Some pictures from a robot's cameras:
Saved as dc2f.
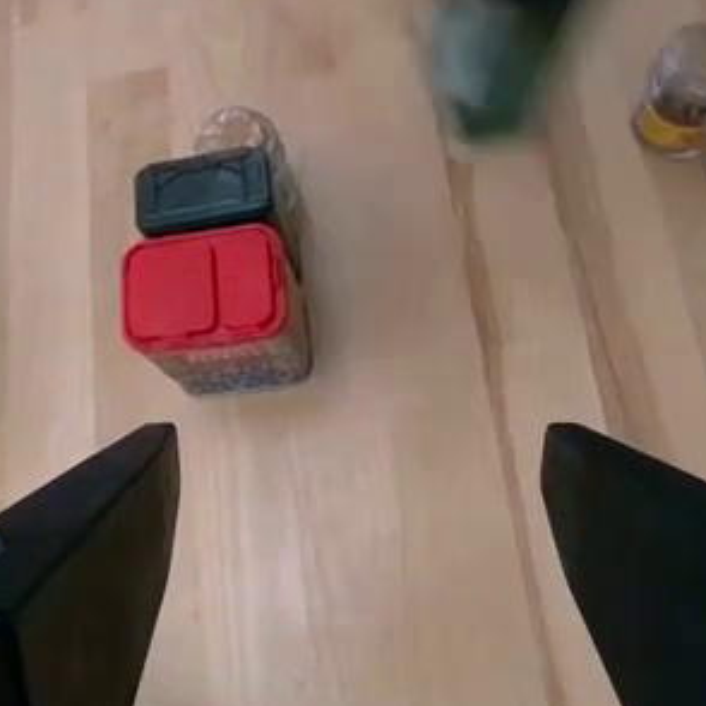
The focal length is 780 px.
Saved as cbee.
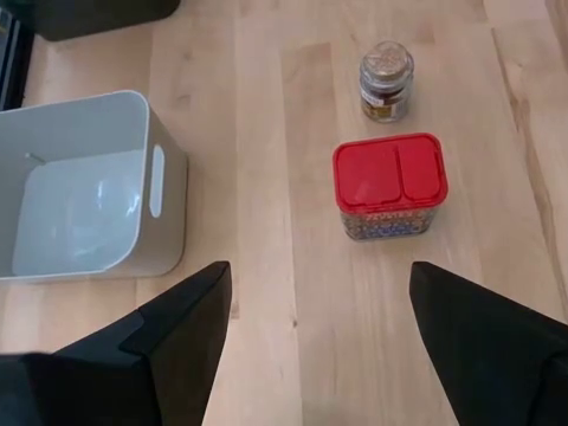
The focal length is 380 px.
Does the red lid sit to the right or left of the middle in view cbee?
right
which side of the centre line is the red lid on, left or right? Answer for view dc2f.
left
